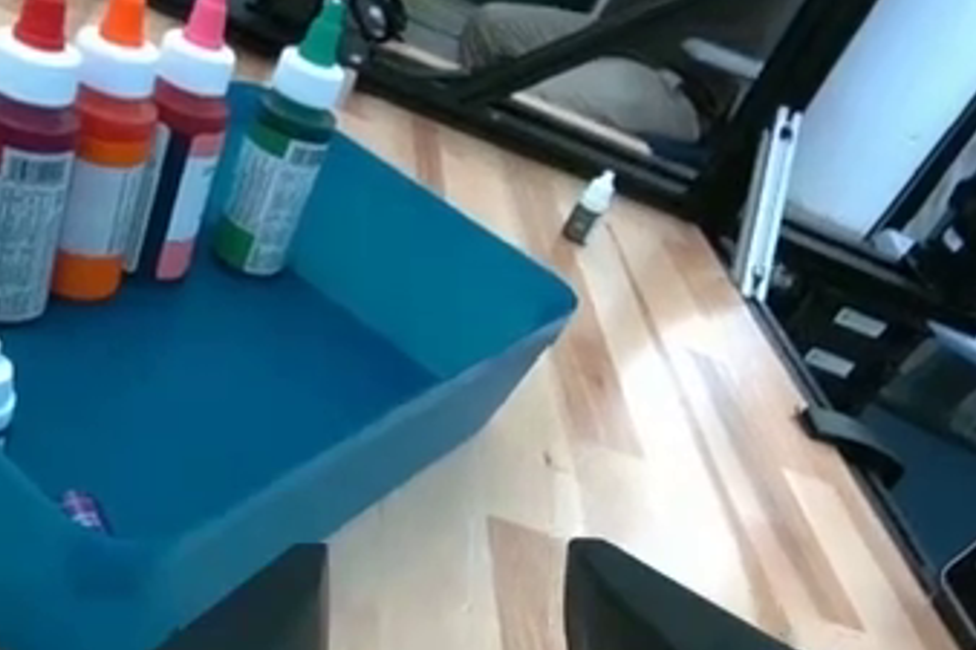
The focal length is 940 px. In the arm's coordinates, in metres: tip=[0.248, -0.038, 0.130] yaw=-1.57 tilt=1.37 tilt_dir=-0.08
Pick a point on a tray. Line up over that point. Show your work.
Tray: pixel (238, 400)
Where the gripper would land: below the picture
Error right in the picture ≈ -0.016 m
Error up in the picture ≈ 0.224 m
Picture right, in the arm's axes = (cos(yaw), sin(yaw)) = (cos(-1.57), sin(-1.57)) = (0.001, -1.000)
Picture up, in the arm's axes = (-sin(yaw), cos(yaw)) = (1.000, 0.001)
Move = error right * picture right + error up * picture up = -0.016 * (0.001, -1.000) + 0.224 * (1.000, 0.001) = (0.224, 0.016) m
Goal = tip + move = (0.248, -0.038) + (0.224, 0.016) = (0.472, -0.022) m
Length of the move = sqrt(0.224^2 + 0.016^2) = 0.225 m
Lined up already (within 0.02 m)? 0.225 >= 0.02, so no
